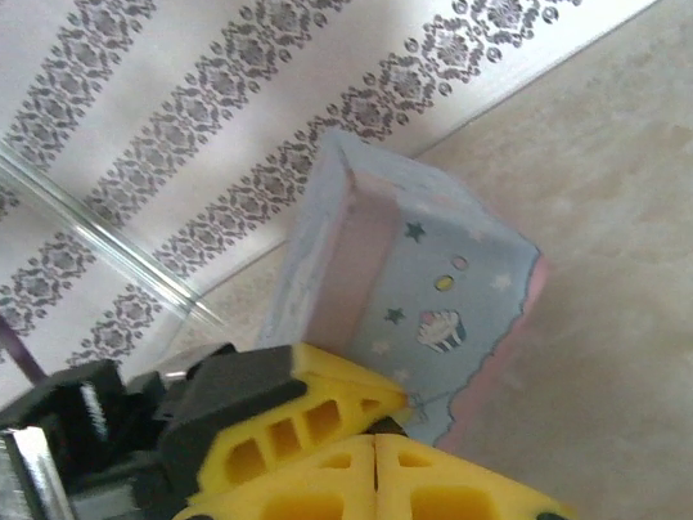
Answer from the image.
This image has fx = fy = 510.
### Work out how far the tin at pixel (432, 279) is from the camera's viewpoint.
About 164 mm.

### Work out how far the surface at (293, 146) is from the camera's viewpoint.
About 634 mm.

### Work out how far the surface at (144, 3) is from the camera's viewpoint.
About 565 mm.

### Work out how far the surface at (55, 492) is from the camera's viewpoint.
About 120 mm.

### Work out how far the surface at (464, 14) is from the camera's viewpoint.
About 471 mm.

